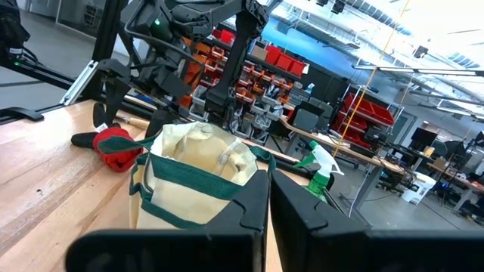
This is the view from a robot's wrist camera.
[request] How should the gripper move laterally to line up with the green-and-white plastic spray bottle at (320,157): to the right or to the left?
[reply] right
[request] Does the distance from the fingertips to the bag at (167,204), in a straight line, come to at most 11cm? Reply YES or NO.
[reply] NO
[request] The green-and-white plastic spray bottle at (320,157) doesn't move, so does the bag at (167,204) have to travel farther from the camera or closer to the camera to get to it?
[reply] farther
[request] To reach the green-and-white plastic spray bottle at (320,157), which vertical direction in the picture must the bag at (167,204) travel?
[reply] up
